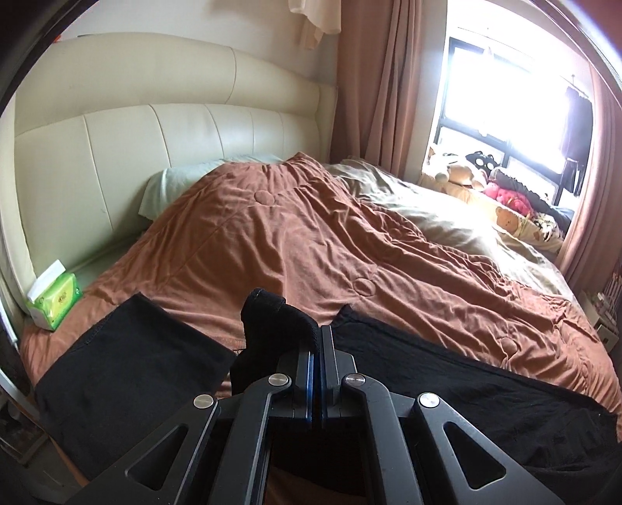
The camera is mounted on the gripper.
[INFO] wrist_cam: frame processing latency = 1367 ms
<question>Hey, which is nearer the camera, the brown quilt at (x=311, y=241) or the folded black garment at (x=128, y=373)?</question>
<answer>The folded black garment.</answer>
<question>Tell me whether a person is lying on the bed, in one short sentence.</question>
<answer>No, nobody is lying on the bed.</answer>
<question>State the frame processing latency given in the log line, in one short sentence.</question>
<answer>The frame processing latency is 1367 ms.</answer>
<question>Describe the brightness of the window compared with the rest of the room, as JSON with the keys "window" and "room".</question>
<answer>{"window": "overexposed, washed out to white in places", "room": "dimmer, with details still visible"}</answer>
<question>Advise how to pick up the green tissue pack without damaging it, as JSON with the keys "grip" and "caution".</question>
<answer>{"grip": "hold it lightly by the sides of the green pack", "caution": "avoid squeezing hard or pulling on the white tissue sticking out"}</answer>
